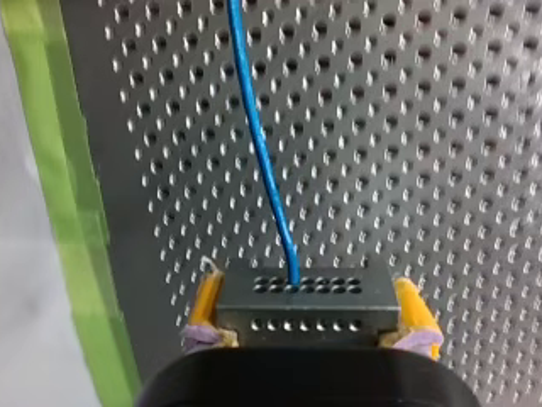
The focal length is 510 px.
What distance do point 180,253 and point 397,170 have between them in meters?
0.169

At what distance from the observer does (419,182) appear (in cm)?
33.5

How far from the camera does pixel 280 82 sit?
0.326 m

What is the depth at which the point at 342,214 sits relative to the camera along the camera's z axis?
0.350 meters

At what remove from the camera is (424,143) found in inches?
12.72

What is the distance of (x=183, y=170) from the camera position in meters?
0.358

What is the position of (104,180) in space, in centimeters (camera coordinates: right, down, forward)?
(-11.8, -1.6, 37.0)

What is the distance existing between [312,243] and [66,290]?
0.202 metres

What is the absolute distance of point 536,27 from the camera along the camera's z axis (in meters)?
0.287

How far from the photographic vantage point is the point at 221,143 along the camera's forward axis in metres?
0.344

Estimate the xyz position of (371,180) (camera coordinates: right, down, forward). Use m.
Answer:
(0.067, -0.015, 0.337)

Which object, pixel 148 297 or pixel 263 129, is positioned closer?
pixel 263 129

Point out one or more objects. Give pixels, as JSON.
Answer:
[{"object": "black connector block", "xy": [305, 316]}, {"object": "blue cable", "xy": [258, 136]}]

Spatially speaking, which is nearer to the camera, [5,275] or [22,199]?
[22,199]

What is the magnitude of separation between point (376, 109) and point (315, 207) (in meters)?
0.078

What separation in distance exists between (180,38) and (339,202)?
0.146m

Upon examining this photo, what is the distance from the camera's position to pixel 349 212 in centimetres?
34.9

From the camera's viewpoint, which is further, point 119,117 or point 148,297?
point 148,297
